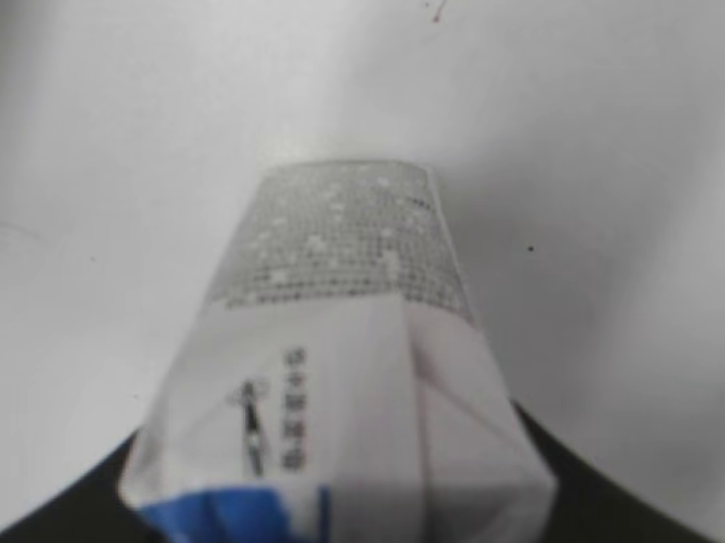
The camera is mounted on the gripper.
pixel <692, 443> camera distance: 16.0cm
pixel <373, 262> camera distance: 8.7cm
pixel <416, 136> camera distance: 13.7cm
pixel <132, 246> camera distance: 15.0cm
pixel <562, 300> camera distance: 14.8cm
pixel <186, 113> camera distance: 13.8cm
